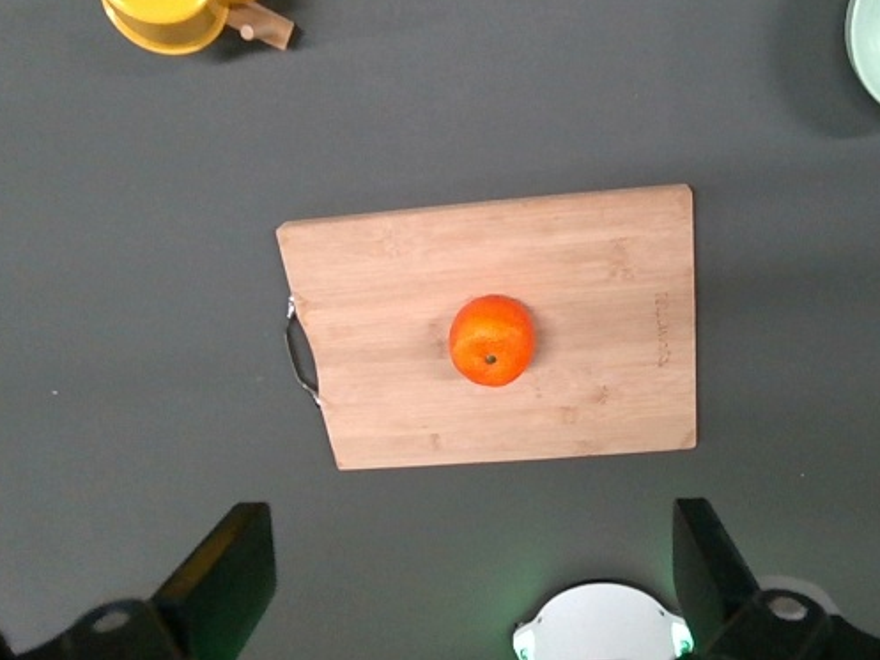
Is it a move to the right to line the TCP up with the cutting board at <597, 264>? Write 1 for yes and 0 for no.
1
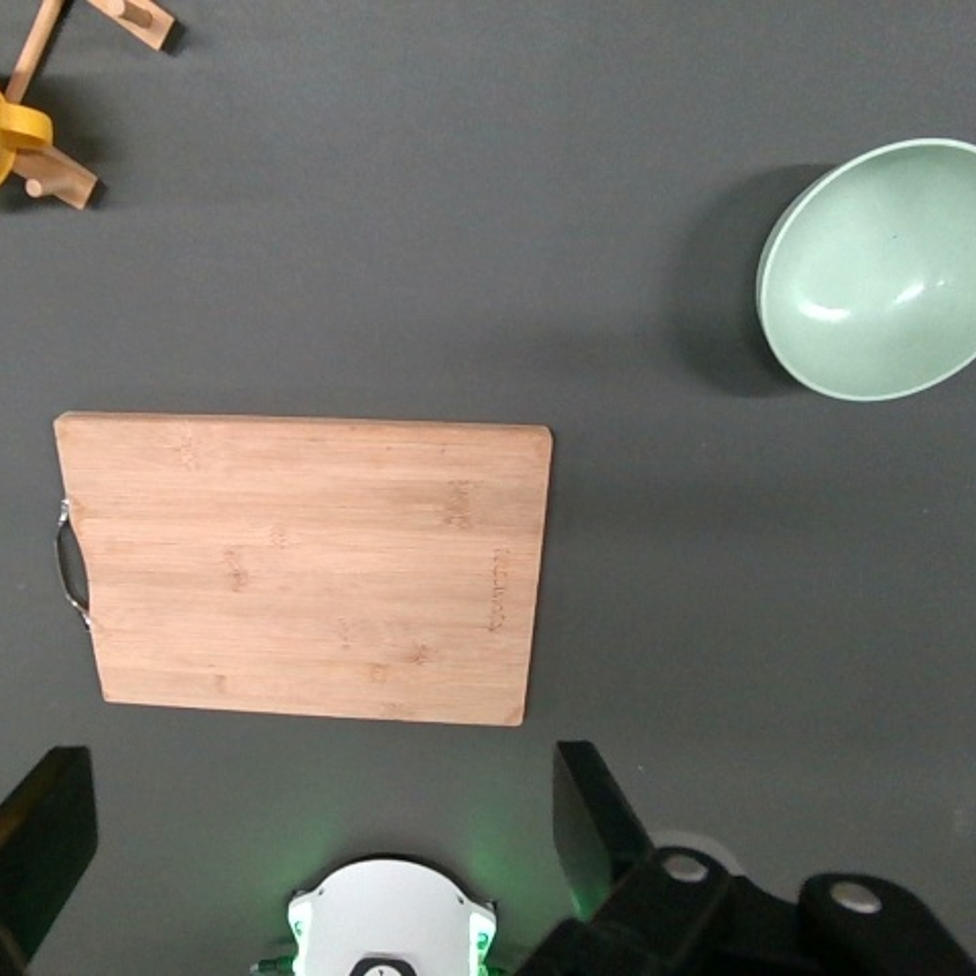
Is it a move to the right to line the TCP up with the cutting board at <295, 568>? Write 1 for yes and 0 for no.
0
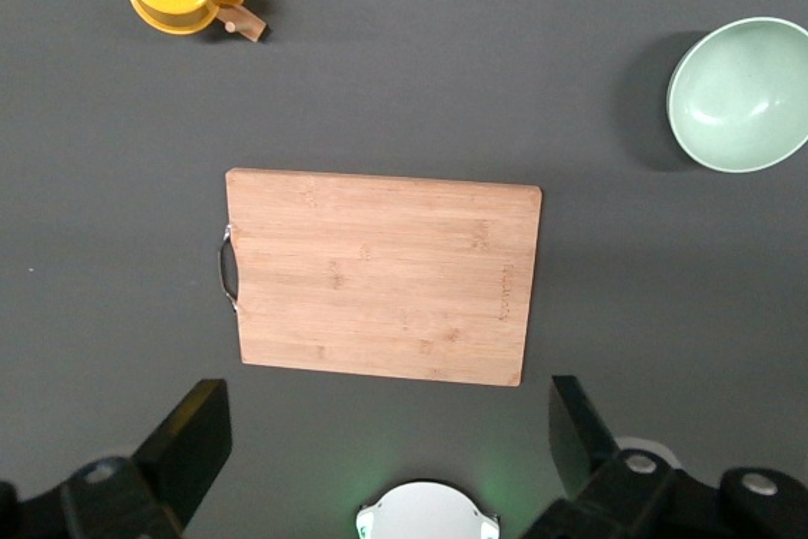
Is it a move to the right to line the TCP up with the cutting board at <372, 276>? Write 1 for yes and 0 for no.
0
